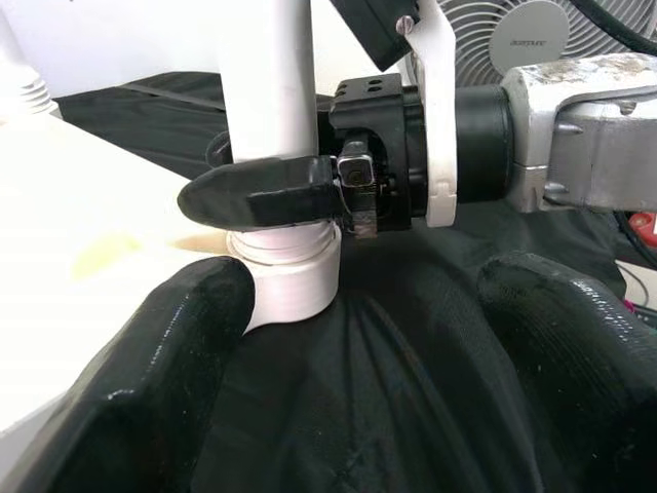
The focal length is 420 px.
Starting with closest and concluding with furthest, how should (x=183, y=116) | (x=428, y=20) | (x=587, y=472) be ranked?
(x=587, y=472), (x=428, y=20), (x=183, y=116)

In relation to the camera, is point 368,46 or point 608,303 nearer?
point 608,303

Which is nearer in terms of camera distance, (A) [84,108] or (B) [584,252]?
(B) [584,252]

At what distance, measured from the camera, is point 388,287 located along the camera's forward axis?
23.3 centimetres

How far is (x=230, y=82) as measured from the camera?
145 mm

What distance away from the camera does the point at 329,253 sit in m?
0.195

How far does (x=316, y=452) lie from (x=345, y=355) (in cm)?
4.7

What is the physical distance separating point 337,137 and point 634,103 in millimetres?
92

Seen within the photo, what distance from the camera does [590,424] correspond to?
0.205 feet

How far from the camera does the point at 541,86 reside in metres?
0.132

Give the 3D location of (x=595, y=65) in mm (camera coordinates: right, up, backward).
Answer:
(87, 59, -136)

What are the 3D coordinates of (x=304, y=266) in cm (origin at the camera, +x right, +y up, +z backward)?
(-1.2, -0.9, -18.8)

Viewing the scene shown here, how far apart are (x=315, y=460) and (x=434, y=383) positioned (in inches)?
2.41

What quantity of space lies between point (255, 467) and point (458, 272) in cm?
14.5

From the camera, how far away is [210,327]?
76mm

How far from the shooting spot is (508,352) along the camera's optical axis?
0.089 meters

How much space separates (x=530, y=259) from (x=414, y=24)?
79 mm

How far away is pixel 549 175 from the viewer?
0.140 metres

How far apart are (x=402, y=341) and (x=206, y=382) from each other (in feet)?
0.479

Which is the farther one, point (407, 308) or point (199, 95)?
point (199, 95)

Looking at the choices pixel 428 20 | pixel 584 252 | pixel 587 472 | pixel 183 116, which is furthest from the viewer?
pixel 183 116

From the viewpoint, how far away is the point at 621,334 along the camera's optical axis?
6.2 centimetres

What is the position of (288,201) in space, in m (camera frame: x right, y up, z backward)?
(-0.014, 0.015, -0.143)
